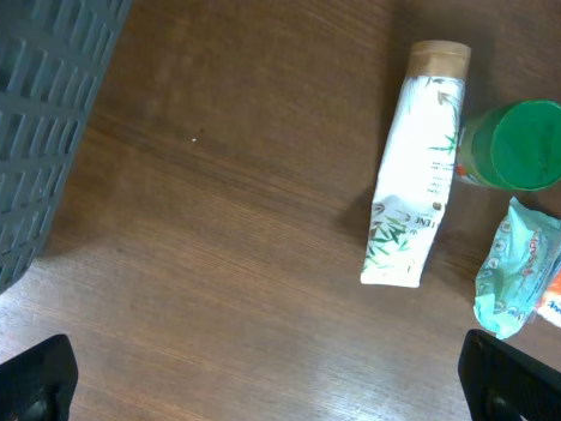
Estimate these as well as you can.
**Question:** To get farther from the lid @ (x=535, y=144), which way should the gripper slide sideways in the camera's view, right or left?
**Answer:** Left

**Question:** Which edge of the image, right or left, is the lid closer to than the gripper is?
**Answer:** Right

